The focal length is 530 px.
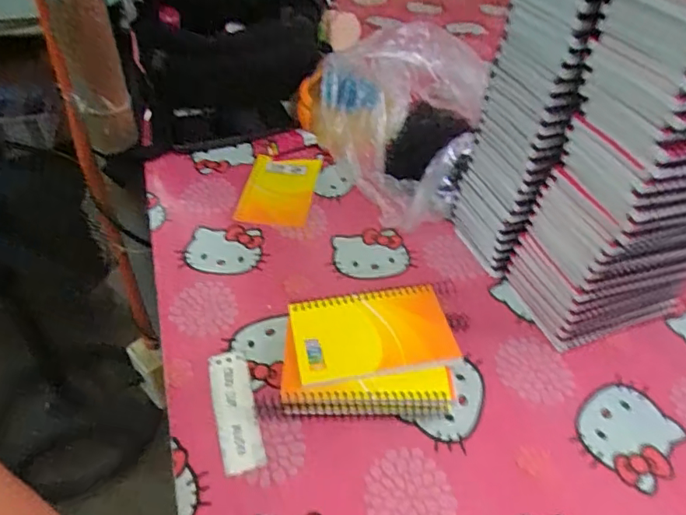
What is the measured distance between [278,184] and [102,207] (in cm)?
28.9

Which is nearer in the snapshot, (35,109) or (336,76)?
(336,76)

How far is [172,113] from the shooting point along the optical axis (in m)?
0.744

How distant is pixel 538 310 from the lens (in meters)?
0.487

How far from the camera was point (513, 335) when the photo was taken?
1.574ft

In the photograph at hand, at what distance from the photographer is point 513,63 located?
1.478 feet

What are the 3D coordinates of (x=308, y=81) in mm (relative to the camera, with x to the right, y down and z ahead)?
(-46, -232, 700)

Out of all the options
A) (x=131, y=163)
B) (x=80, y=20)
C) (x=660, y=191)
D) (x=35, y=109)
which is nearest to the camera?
(x=660, y=191)

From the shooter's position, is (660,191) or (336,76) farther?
(336,76)

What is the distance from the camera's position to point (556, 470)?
0.394 metres

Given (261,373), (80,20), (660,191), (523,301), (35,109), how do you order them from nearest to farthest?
1. (660,191)
2. (261,373)
3. (523,301)
4. (80,20)
5. (35,109)

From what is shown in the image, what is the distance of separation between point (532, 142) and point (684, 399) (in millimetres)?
248

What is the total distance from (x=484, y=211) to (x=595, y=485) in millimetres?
251

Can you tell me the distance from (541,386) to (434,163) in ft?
0.796

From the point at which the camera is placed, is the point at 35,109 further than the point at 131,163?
Yes

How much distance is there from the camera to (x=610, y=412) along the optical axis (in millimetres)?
429

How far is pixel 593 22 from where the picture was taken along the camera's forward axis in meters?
0.379

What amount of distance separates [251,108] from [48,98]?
3.602ft

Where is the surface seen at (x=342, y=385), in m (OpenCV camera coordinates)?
(0.000, 0.100, 0.415)

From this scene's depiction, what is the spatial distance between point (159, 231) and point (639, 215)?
45.3 cm

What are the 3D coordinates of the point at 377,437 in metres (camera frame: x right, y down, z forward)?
(0.027, 0.139, 0.411)

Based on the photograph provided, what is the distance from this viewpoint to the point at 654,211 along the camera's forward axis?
0.373 metres

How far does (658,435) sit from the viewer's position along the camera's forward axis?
41.5 cm
